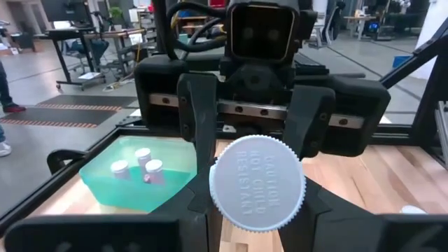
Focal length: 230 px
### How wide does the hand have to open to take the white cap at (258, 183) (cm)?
2.6 centimeters wide.

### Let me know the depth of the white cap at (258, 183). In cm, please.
Approximately 6.3 centimeters.

